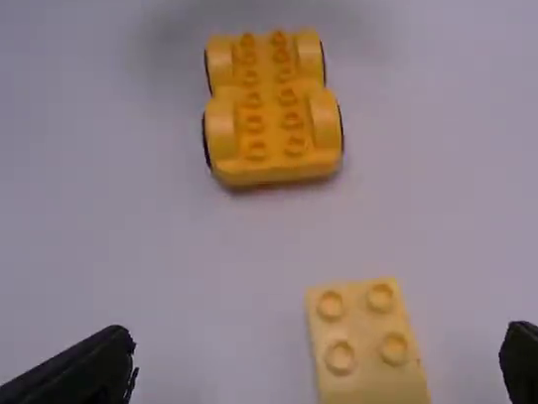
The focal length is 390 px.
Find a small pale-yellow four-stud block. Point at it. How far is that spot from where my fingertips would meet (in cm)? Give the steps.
Where the fingertips would meet: pixel (319, 345), depth ≈ 9.5 cm
Small pale-yellow four-stud block: pixel (375, 397), depth ≈ 11.0 cm
Ahead = object depth - fingertip depth = 11.0 - 9.5 = 1.5 cm
Right of the fingertips ≈ 1.6 cm
Down from the fingertips ≈ 2.0 cm
Straight-line distance = sqrt(ahead^2 + right^2 + down^2) = sqrt(1.5^2 + 1.6^2 + 2.0^2) = 3.0 cm
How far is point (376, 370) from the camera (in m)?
0.112
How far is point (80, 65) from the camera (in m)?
0.232
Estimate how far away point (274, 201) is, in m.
0.175
